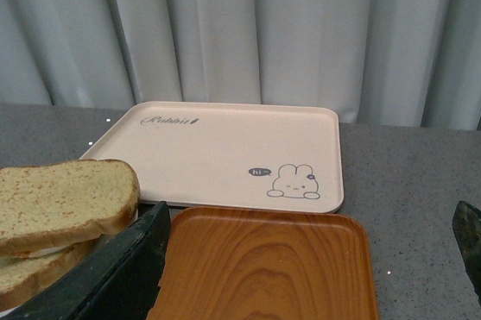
[request] What movement along the gripper's own three axes takes its tips to the orange tray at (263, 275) (m)? Leave out the unit. Count right and down and forward as positive.
[reply] (-0.022, +0.228, +0.150)
[request] I want to know how far the top slice is from the camera. (Unit: m) Leave out the unit.
[reply] 0.331
[request] How far must the arm move sideways so the gripper is aligned with the top slice (m)? Leave out the unit. Positive means right.
[reply] -0.214
